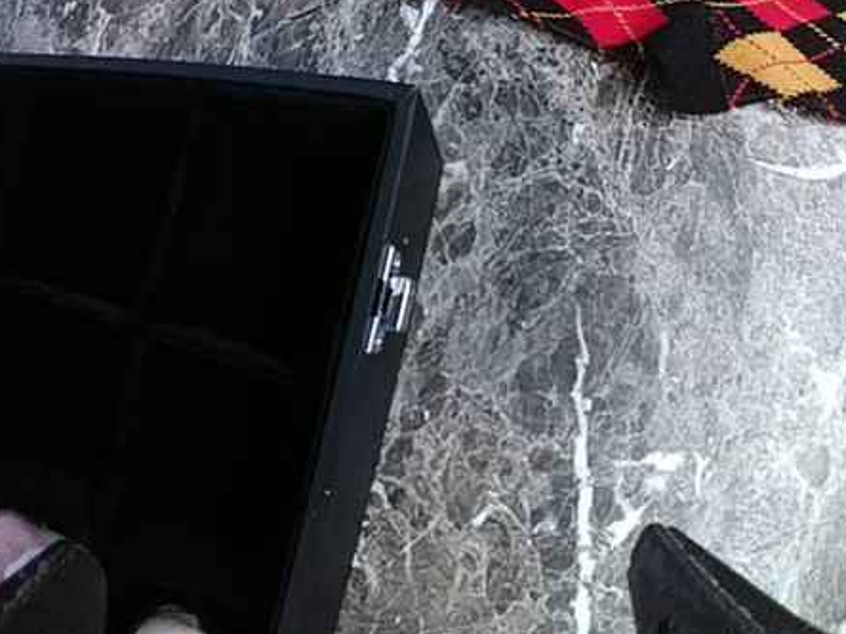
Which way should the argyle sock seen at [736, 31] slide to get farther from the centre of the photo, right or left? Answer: right
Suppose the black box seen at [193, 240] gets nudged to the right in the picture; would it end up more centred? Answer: yes
